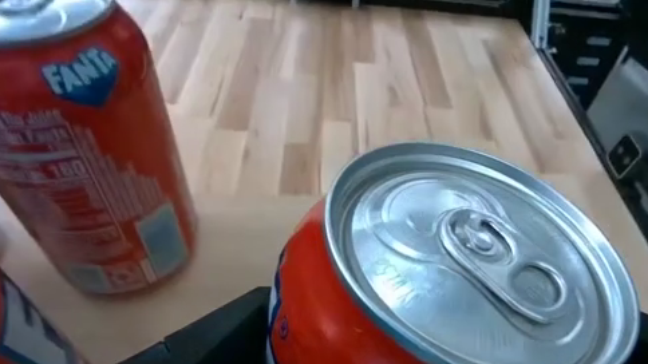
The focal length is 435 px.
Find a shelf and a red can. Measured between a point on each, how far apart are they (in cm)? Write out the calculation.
Shelf: pixel (234, 174), depth ~ 46.6 cm
Red can: pixel (447, 320), depth ~ 7.1 cm
Gap in the image plane ~ 18.1 cm
Depth gap = 46.6 - 7.1 = 39.5 cm
Distance = sqrt(gap in the image plane**2 + depth gap**2) = sqrt(18.1**2 + 39.5**2) = 43.4 cm
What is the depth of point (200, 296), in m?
0.209
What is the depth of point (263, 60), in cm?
61.8
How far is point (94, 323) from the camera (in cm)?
19.3
